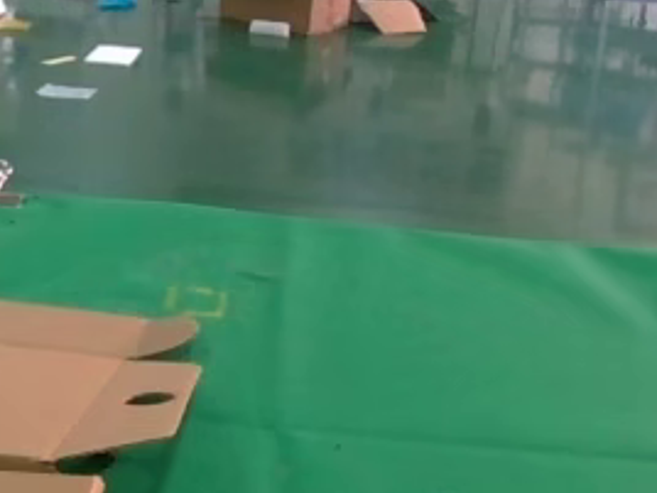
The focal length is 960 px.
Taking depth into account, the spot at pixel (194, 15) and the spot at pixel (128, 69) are 33 inches apart.
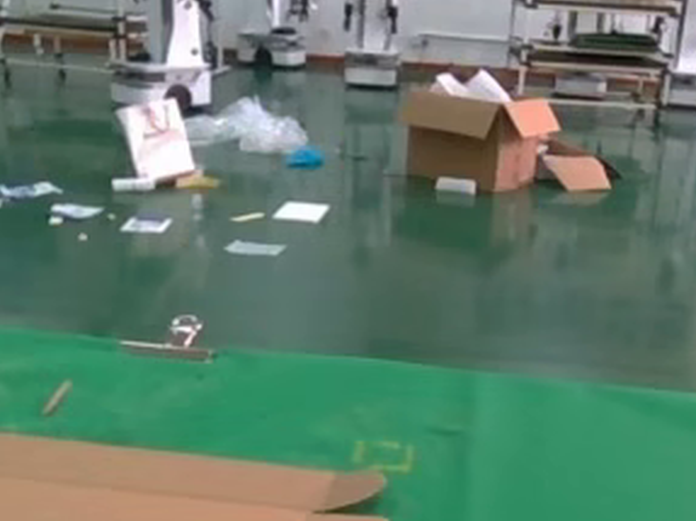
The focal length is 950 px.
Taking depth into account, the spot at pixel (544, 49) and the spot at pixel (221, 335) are 144 inches apart.
